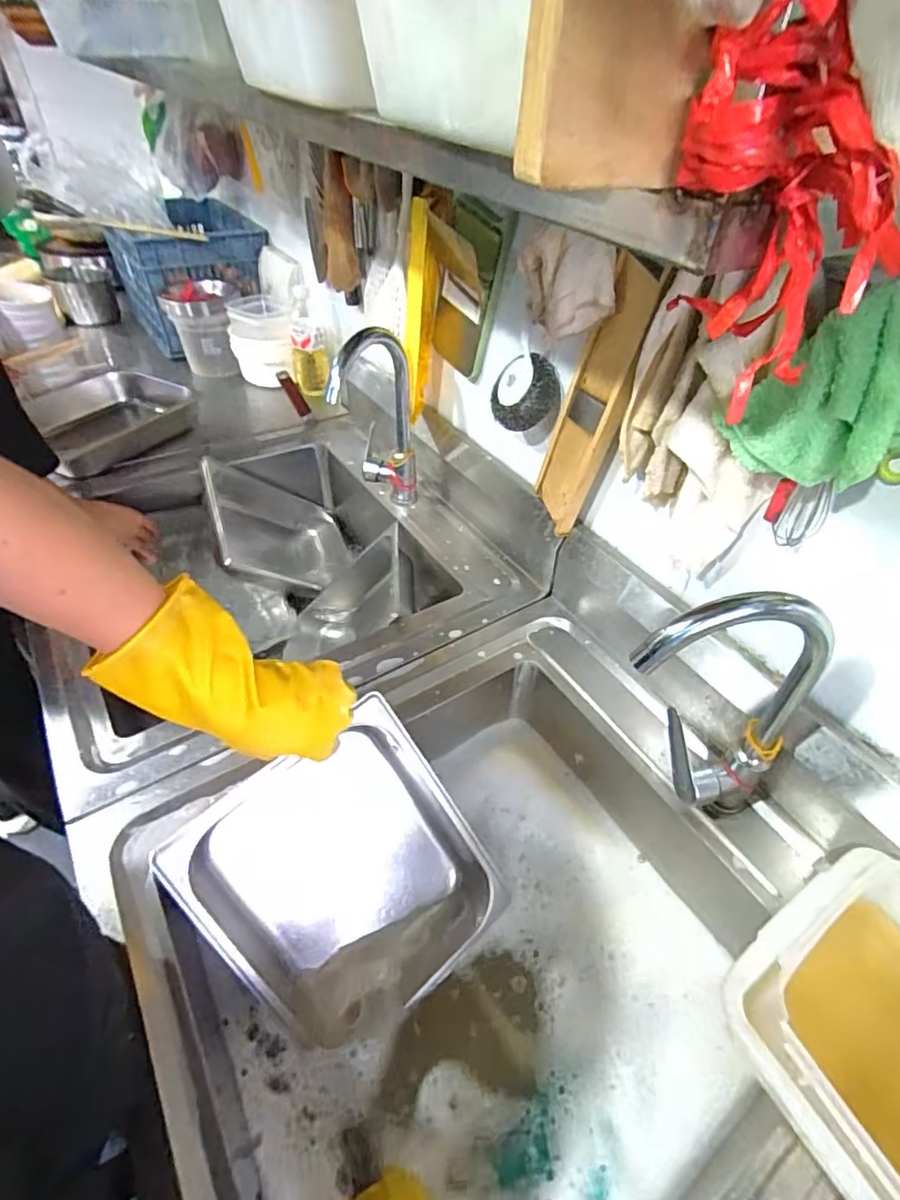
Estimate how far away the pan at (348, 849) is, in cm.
62.5
